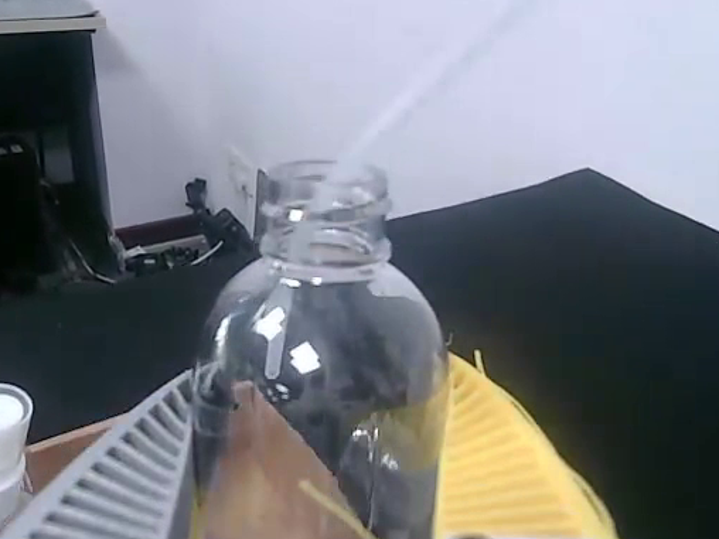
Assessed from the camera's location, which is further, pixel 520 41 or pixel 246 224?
pixel 246 224

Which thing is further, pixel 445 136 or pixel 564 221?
pixel 445 136

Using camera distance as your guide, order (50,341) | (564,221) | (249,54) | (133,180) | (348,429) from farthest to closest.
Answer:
1. (133,180)
2. (249,54)
3. (564,221)
4. (50,341)
5. (348,429)

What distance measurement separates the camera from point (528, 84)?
2.807 ft

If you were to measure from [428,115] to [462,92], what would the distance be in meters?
0.084

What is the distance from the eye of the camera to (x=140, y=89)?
5.488ft

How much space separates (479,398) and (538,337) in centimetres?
41.4

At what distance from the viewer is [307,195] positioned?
102 millimetres

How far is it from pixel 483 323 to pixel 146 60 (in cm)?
142.2

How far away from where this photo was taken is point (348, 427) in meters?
0.099

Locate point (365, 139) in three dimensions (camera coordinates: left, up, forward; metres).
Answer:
(-0.012, 0.239, 1.176)

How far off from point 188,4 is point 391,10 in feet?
2.578

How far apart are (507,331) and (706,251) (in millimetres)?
276

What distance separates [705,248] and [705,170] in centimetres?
9.1

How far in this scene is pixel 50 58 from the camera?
1532 millimetres

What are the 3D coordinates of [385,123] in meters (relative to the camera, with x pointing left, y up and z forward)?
(-0.045, 0.253, 1.118)

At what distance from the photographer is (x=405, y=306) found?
0.352 feet

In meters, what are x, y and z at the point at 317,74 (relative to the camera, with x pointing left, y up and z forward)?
(0.082, 0.384, 1.255)

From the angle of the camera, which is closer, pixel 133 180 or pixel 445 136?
pixel 445 136

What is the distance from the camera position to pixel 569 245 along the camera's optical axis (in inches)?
25.42

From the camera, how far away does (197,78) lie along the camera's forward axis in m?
1.705

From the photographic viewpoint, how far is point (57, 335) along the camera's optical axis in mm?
454

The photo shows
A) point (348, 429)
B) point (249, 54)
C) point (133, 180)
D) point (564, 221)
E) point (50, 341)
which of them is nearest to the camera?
point (348, 429)
